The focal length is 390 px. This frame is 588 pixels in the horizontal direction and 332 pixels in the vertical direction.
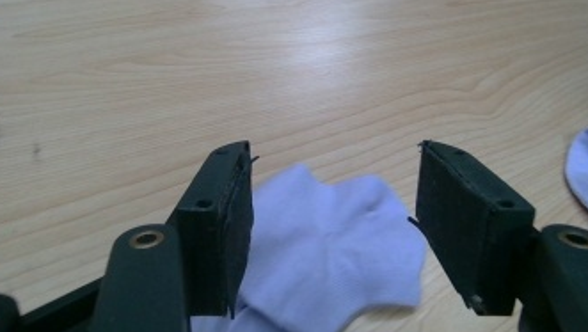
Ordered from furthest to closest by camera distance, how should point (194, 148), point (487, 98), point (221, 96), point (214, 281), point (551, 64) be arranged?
point (551, 64), point (487, 98), point (221, 96), point (194, 148), point (214, 281)

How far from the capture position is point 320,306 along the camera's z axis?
161 mm

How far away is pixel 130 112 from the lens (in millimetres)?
238

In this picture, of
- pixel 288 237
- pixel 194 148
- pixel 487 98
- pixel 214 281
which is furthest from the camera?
pixel 487 98

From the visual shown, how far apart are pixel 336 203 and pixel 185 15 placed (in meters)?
0.210

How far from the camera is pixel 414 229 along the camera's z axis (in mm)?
201

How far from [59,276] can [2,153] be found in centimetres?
8.6

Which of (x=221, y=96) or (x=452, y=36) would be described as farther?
(x=452, y=36)

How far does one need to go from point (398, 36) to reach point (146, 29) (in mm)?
204

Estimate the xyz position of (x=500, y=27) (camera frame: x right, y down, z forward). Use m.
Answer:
(0.189, -0.127, 0.346)

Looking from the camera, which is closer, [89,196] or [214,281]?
[214,281]

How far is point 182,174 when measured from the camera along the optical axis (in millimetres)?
214

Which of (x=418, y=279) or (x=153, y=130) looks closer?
(x=418, y=279)

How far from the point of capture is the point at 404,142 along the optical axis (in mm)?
245

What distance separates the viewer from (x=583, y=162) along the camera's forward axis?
24.6 cm

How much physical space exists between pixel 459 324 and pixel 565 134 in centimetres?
17.2

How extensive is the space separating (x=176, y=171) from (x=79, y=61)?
0.122 metres

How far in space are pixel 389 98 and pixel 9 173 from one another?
23.4 cm

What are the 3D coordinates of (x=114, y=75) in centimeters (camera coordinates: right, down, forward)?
(-12.1, -6.1, 25.8)

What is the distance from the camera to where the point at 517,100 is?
0.930 feet

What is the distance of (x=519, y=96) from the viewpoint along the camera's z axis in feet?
0.940

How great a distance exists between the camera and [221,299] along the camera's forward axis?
7.6 cm

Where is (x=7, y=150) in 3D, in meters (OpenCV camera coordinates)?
(-0.158, -0.009, 0.212)
